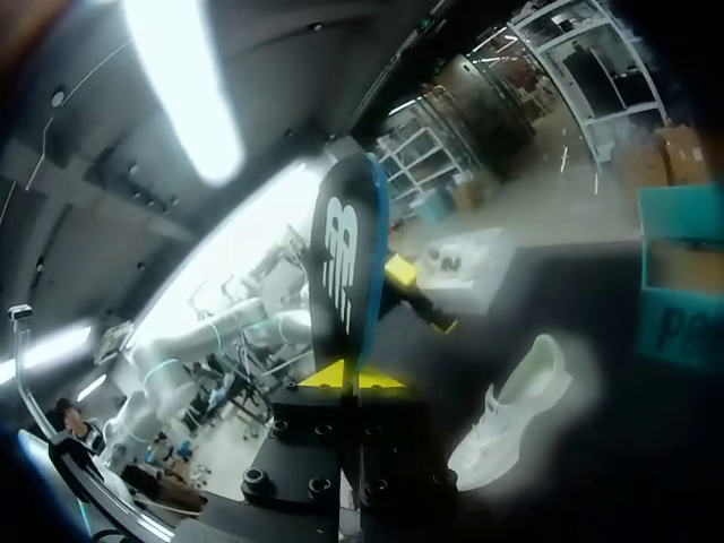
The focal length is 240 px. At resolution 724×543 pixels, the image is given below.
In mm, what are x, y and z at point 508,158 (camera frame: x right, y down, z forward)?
(3176, -2348, 3756)

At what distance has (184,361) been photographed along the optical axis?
1.526 ft

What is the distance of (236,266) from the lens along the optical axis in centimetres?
412.3

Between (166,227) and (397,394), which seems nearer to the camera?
(397,394)

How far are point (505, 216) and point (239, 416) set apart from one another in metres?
4.362

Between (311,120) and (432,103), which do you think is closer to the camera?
(432,103)

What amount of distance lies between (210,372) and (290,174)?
418.1cm

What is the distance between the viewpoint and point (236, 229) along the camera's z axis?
4187 mm

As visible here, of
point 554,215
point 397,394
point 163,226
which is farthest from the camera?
point 163,226

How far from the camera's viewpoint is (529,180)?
2520mm

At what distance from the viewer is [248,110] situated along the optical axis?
8.988 feet

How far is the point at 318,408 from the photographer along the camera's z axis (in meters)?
0.071

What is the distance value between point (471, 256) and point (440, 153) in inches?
135.56

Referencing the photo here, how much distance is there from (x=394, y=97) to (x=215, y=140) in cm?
412.3

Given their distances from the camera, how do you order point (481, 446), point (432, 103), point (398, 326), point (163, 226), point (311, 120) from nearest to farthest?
1. point (481, 446)
2. point (398, 326)
3. point (432, 103)
4. point (163, 226)
5. point (311, 120)

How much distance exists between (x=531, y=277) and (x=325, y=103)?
184.79 inches

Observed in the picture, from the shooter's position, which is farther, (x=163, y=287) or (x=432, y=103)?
(x=163, y=287)

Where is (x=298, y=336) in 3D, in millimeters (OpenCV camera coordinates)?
(-151, 170, 612)

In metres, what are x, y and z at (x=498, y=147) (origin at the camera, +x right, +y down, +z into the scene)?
(3.060, -2.662, 3.886)

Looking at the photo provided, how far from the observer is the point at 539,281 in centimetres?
49.3

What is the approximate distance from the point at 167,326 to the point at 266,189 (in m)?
3.423

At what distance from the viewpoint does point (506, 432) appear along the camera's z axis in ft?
0.735

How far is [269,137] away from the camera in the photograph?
393.4 centimetres
